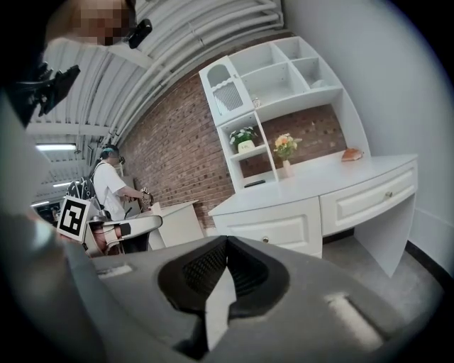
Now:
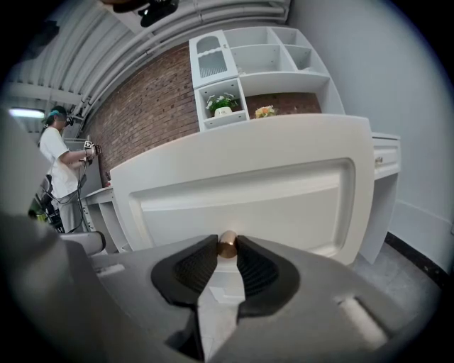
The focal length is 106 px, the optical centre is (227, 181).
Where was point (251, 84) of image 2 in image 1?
[267, 112]
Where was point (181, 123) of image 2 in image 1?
[208, 152]
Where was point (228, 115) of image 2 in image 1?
[251, 150]
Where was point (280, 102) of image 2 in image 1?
[297, 120]
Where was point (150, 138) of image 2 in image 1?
[182, 166]
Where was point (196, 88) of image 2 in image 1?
[217, 124]
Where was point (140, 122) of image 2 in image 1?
[170, 151]
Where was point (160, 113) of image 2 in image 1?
[187, 144]
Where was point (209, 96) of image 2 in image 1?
[231, 131]
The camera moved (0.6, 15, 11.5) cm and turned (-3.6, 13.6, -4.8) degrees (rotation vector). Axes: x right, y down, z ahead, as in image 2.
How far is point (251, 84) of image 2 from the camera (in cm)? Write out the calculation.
Match in image 1: (267, 112)
Lens distortion: too large to triangulate
Estimated depth ≈ 59.1 cm
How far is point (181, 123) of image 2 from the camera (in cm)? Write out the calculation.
Match in image 1: (208, 152)
Lens distortion: too large to triangulate
Estimated depth ≈ 91.4 cm
